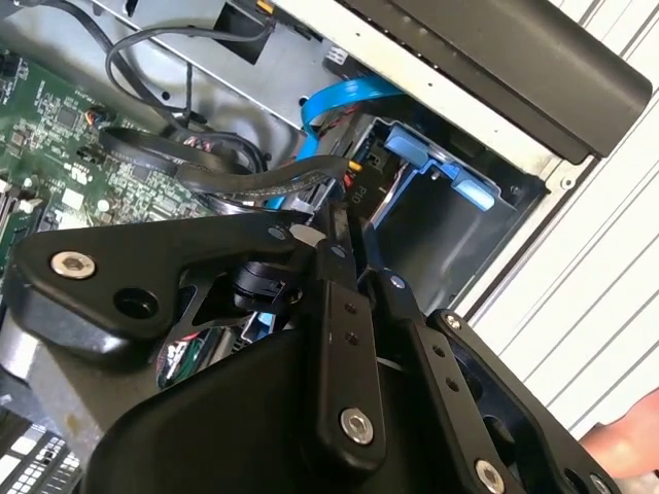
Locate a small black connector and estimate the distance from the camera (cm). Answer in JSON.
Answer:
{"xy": [355, 189], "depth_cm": 16.1}

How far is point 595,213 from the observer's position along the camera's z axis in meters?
0.314

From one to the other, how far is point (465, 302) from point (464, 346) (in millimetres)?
60

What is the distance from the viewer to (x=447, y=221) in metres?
0.222

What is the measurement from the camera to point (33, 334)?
0.066 m

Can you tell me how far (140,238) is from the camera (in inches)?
3.35

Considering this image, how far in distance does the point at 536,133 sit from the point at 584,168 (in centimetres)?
2.2

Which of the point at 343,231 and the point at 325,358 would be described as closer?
the point at 325,358

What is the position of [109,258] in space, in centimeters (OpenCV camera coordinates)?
(-4.1, 0.3, 7.6)

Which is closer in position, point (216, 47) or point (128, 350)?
point (128, 350)

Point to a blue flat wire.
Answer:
[345, 98]

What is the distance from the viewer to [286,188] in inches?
6.08

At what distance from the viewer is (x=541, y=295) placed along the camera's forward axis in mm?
338

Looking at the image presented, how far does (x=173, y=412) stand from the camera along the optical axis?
0.202 feet

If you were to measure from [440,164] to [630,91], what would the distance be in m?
0.069

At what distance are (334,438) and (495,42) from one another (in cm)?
12.8

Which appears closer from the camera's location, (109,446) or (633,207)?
(109,446)

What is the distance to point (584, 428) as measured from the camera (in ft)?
1.280

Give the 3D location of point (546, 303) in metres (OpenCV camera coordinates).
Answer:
(0.183, 0.049, 0.340)
